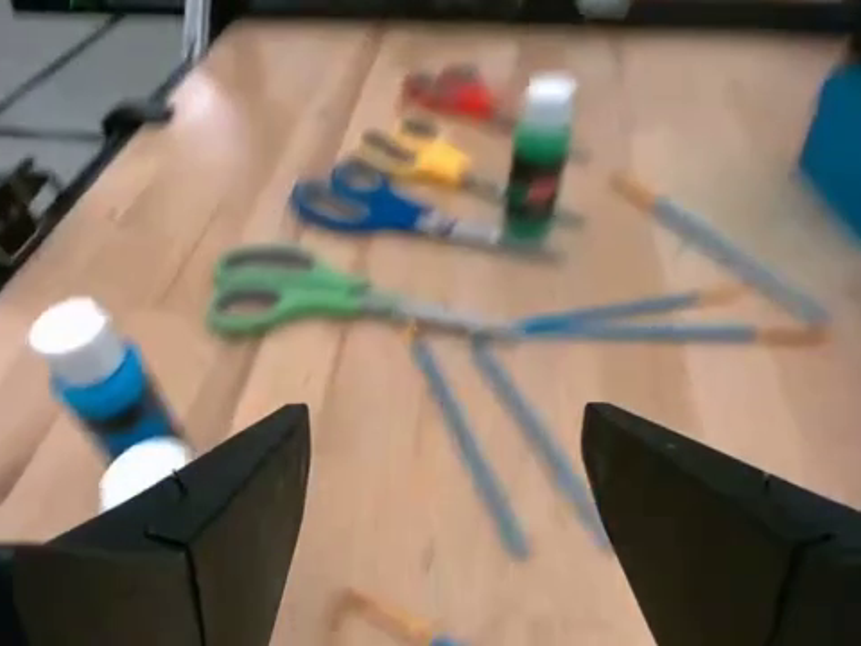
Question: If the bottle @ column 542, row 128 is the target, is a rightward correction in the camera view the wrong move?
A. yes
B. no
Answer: B

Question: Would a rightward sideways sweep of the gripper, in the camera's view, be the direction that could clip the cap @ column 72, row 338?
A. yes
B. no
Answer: B

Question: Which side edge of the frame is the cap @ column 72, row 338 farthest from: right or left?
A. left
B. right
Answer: B

